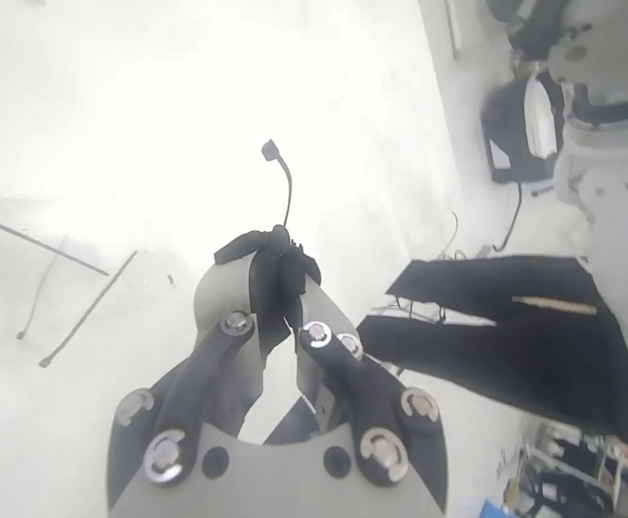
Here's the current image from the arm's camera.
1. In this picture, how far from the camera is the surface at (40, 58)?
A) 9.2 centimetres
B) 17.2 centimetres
B)
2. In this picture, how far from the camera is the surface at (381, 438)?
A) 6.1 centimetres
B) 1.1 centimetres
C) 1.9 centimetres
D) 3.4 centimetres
A)
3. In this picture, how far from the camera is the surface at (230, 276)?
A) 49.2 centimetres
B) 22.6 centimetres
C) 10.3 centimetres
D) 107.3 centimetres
C)
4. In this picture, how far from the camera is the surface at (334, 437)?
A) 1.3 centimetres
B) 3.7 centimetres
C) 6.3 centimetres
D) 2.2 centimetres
C)
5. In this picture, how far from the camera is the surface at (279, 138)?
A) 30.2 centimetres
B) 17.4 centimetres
A)
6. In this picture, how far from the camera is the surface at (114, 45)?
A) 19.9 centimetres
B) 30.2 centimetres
A)
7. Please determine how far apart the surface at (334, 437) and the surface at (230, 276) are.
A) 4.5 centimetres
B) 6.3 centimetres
B)
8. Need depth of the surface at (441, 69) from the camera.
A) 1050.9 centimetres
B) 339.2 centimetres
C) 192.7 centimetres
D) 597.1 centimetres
C)
